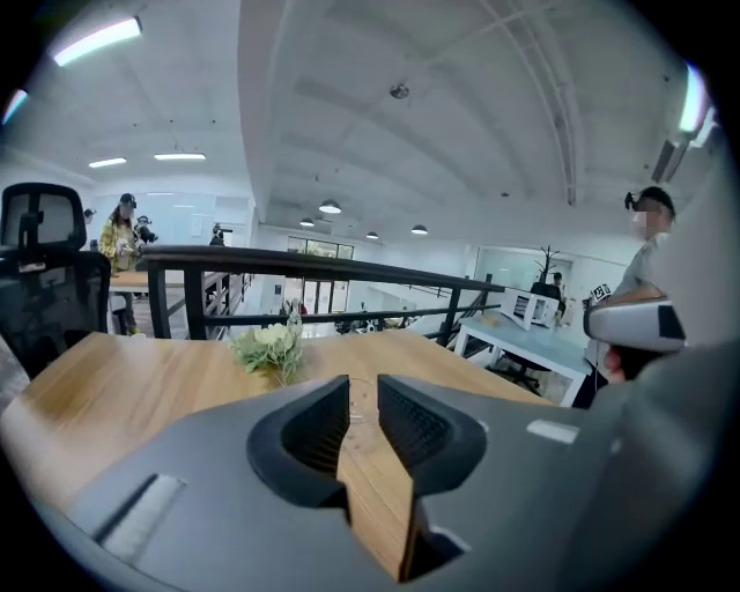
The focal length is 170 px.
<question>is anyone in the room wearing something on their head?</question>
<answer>Yes, at least one person is.</answer>
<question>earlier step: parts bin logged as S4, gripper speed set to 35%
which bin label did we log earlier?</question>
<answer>S4</answer>
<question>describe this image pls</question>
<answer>A fisheye view past a gripper over a wooden table in a bright, white open-plan office, with people standing around and a railing overlooking a lower area.</answer>
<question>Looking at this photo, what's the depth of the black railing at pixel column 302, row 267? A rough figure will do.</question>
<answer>Somewhere near 586 mm.</answer>
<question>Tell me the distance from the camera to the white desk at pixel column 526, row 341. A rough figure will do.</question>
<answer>790 mm from the camera.</answer>
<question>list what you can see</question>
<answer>Wooden table, flowers, dark railing, mesh office chair, light-coloured desk, several people, ceiling lights and the gripper.</answer>
